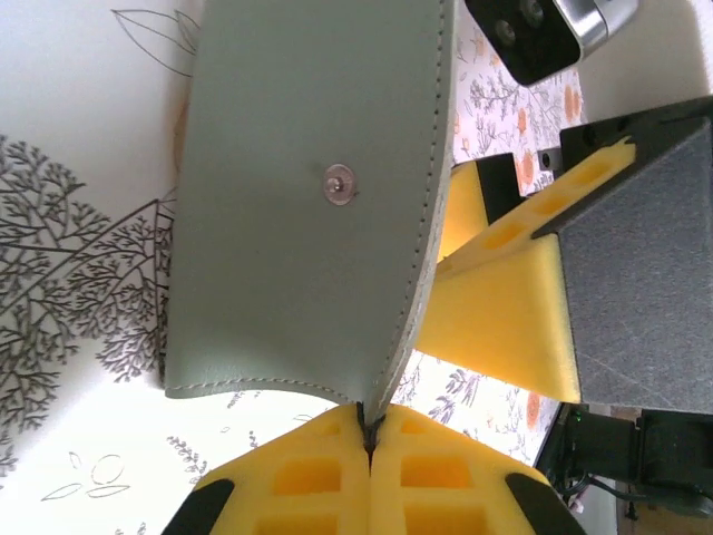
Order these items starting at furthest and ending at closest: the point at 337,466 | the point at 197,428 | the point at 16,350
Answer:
the point at 197,428, the point at 16,350, the point at 337,466

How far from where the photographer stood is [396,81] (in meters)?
0.082

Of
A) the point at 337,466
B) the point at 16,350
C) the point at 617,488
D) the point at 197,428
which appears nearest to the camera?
the point at 337,466

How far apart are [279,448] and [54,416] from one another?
6.0 cm

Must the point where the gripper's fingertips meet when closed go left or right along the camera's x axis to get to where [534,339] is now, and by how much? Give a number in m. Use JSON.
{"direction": "right", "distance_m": 0.033}

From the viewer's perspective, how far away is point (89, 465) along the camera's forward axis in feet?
0.334

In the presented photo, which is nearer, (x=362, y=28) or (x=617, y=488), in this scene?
(x=362, y=28)

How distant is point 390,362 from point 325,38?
6.7cm

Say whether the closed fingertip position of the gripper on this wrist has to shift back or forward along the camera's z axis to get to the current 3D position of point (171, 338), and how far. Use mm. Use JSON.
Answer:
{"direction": "forward", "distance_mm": 20}

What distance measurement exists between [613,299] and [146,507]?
123 millimetres

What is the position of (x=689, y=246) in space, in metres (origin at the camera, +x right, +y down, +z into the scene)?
(0.063, -0.004, 0.082)

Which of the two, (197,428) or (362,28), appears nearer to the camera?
(362,28)

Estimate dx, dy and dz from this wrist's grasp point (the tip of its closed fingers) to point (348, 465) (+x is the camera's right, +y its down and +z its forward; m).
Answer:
(-0.004, -0.004, -0.028)

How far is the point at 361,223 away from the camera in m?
0.088

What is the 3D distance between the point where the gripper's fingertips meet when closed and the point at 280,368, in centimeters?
2.7

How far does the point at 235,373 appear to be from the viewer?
0.368 ft

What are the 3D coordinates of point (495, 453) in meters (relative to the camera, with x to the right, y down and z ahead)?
(0.021, 0.029, 0.068)

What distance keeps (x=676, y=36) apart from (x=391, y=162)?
0.094 meters

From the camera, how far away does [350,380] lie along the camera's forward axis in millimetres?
96

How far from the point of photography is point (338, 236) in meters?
0.091

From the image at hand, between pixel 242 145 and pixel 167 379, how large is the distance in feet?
0.211

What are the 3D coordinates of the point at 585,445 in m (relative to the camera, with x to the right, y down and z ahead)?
(0.234, 0.184, 0.446)

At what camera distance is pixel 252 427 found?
140 mm

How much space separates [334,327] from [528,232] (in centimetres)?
4.5

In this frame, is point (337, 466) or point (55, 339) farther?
point (55, 339)

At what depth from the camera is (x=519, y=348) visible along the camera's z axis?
8.9cm

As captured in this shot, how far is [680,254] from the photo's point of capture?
0.082m
